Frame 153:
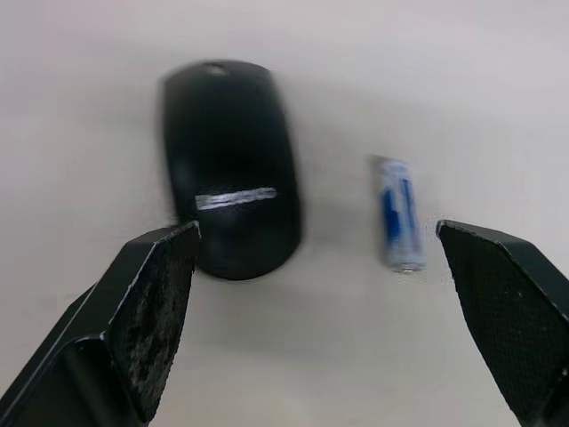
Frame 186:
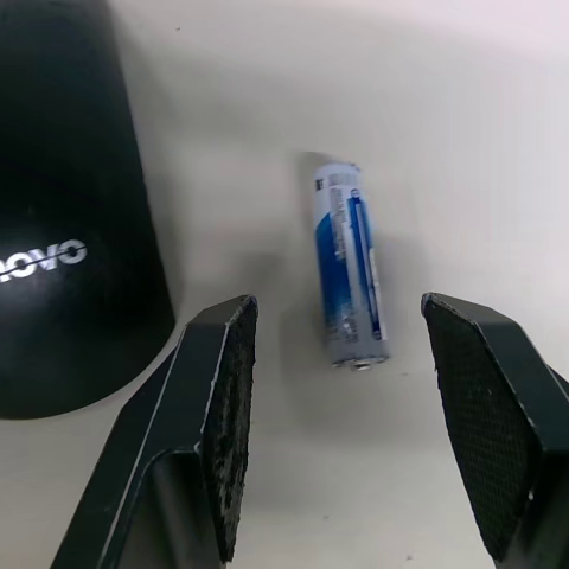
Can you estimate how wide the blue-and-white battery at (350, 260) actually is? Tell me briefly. Probably around 0.014 m.
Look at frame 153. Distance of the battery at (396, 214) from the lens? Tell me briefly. Its depth is about 0.156 m.
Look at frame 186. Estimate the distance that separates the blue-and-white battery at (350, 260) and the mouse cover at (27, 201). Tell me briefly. Estimated: 0.072 m.
